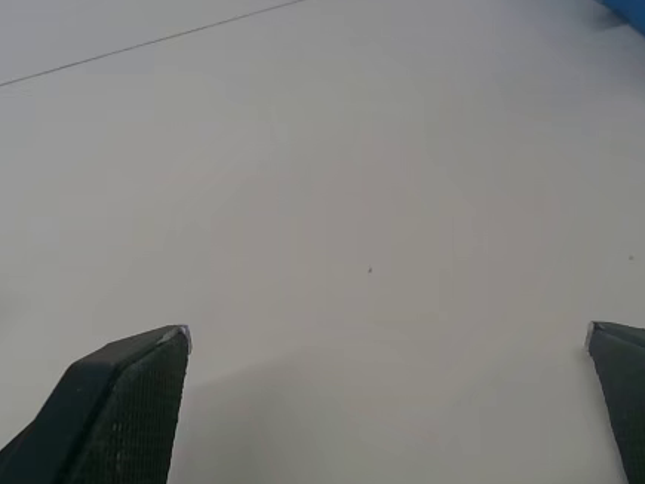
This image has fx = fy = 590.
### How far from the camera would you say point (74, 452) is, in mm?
62 mm

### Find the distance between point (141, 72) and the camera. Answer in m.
0.251 m

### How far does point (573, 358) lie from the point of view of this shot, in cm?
10.5 cm

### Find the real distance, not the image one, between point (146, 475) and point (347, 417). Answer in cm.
3.9 cm

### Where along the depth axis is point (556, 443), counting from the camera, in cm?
9.4 cm

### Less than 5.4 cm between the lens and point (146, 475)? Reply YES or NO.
NO

